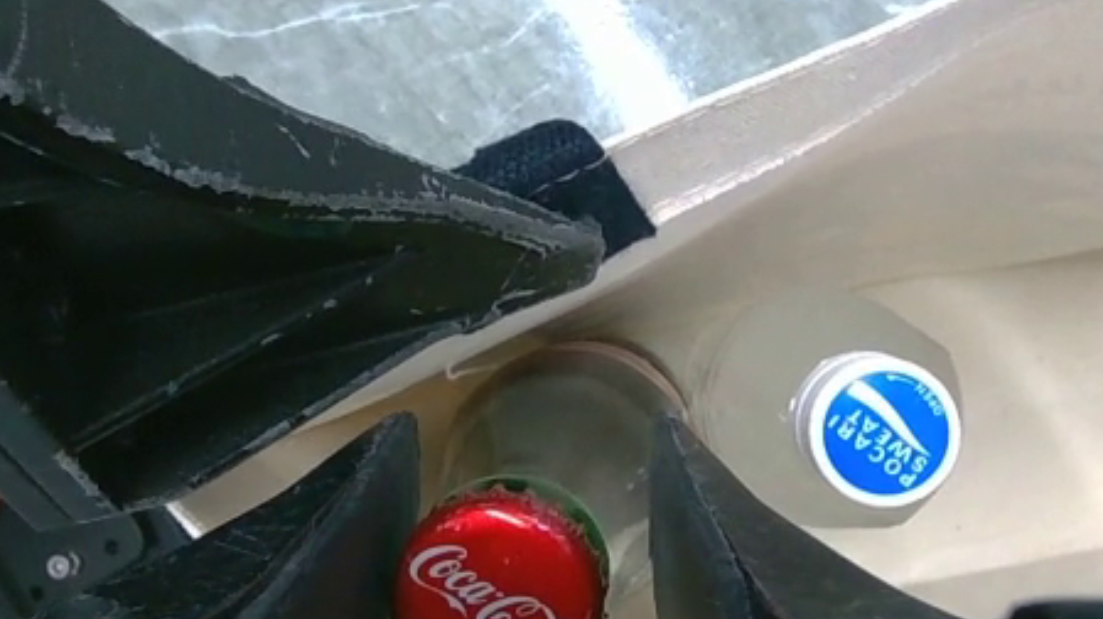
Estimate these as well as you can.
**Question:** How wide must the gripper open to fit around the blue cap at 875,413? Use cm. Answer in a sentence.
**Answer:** The blue cap at 875,413 is roughly 3.2 centimeters across.

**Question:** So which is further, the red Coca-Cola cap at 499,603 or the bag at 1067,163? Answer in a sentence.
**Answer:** Seen from the camera, of the red Coca-Cola cap at 499,603 and the bag at 1067,163 the further one is the bag.

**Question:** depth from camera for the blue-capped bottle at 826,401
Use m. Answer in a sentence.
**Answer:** The z-distance from the camera to the blue-capped bottle at 826,401 is 0.191 meters.

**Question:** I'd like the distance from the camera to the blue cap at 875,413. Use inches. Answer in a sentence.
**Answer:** The range from the camera to the blue cap at 875,413 is 7.4 inches.

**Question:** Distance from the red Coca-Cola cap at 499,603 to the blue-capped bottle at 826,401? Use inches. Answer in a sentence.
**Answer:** The distance from the blue-capped bottle at 826,401 to the red Coca-Cola cap at 499,603 is 3.8 inches.

